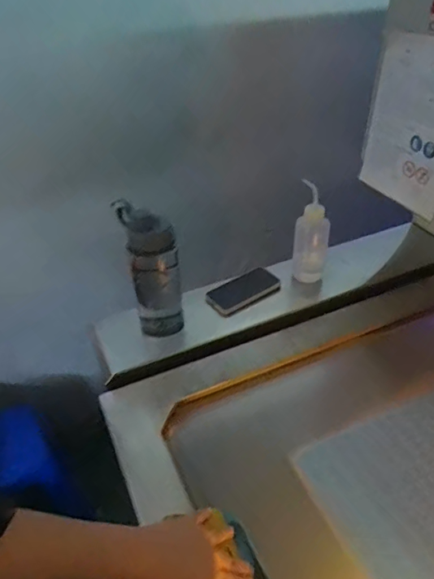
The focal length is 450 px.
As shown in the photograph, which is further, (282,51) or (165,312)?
(282,51)

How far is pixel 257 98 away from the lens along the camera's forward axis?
136.9cm

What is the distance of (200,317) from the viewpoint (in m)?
0.910

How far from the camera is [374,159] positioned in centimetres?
90.9

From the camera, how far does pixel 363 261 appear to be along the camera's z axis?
1145mm

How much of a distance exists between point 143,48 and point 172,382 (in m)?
0.724

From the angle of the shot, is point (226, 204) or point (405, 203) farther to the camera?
point (226, 204)

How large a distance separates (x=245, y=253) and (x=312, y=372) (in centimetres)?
78.3

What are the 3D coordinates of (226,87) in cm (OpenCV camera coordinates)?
(2.6, -56.8, 125.7)

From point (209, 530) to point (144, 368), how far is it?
1.069 ft

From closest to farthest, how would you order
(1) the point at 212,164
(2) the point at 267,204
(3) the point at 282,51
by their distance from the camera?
(3) the point at 282,51, (1) the point at 212,164, (2) the point at 267,204

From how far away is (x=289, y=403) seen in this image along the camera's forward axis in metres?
0.835

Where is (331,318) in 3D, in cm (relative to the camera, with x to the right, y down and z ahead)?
(24.1, 6.0, 93.5)

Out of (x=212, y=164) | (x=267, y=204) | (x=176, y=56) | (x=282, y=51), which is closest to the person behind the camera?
(x=176, y=56)

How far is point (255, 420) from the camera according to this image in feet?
2.690

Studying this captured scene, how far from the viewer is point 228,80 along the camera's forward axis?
4.129 feet

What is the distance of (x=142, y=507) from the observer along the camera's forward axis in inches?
28.88

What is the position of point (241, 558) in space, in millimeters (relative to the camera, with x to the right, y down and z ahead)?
(31, 341, 568)

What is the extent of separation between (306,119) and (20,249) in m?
1.001

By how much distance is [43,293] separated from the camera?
1638mm

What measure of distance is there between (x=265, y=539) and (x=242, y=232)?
0.985m

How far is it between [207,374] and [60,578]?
17.28 inches

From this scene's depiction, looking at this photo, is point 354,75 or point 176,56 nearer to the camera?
point 176,56
